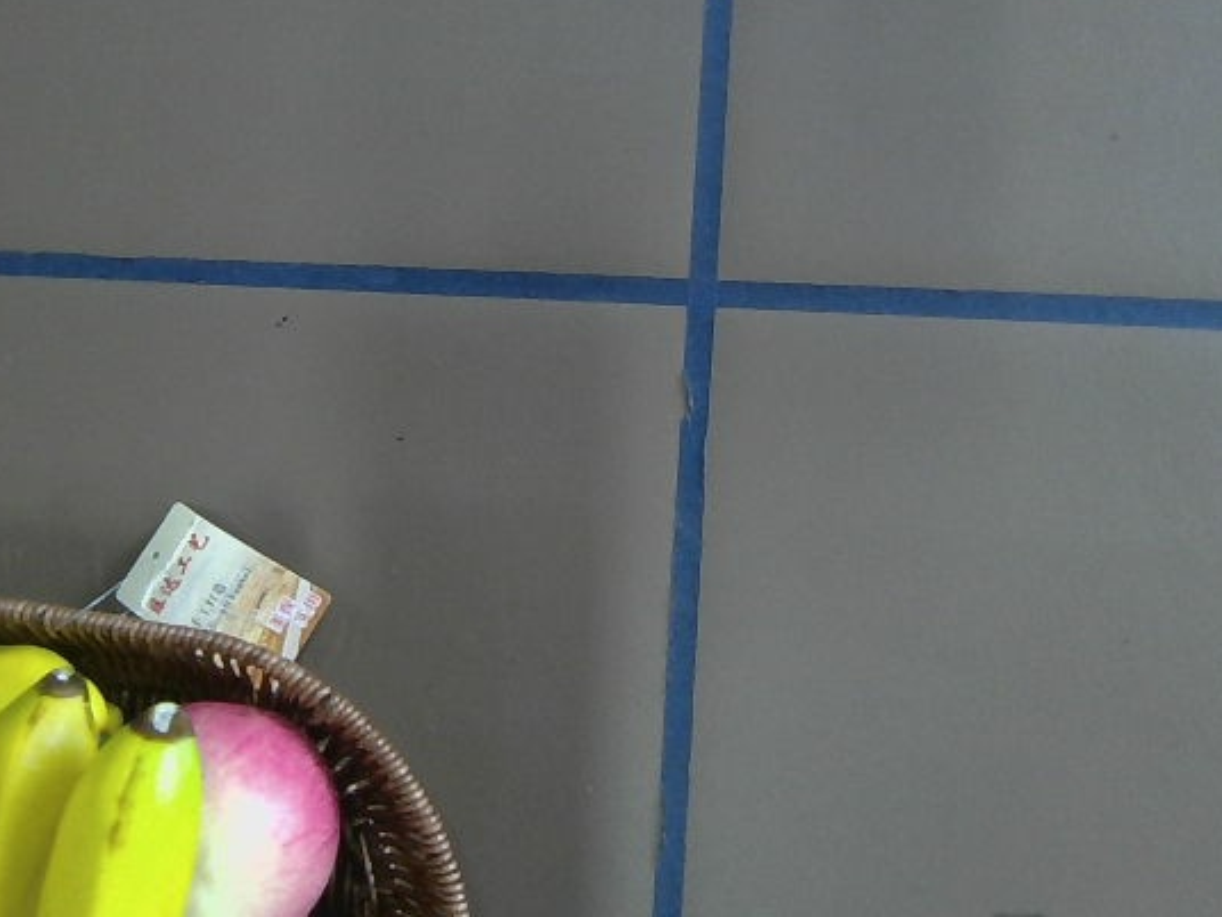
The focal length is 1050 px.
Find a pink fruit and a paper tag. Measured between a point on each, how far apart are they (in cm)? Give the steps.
Pink fruit: at (272, 817), depth ≈ 32.9 cm
Paper tag: at (229, 587), depth ≈ 39.5 cm
Offset across the image ≈ 6.7 cm
Depth offset = 39.5 − 32.9 = 6.6 cm
Straight-line distance = √(offset across the image² + depth offset²) = √(6.7² + 6.6²) = 9.4 cm
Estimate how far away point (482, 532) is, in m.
0.393
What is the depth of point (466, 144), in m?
0.401
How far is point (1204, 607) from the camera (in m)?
0.358
